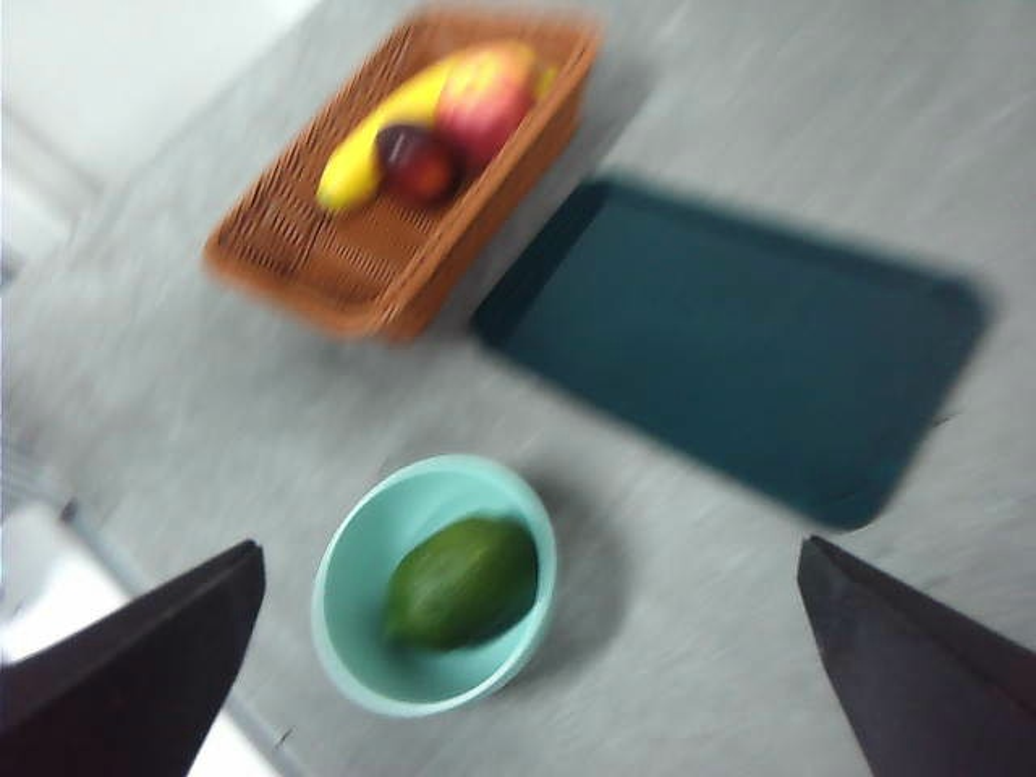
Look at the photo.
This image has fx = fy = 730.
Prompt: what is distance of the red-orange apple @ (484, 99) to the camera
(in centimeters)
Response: ~50.4 centimeters.

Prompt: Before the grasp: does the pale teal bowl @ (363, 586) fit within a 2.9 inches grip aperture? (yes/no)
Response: No.

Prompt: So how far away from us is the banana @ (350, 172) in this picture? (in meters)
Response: ~0.550 meters.

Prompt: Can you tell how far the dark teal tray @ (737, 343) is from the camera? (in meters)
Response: ~0.421 meters.

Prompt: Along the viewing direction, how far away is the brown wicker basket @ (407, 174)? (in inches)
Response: ~20.4 inches.

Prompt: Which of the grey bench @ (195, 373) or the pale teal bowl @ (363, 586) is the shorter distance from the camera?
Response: The pale teal bowl.

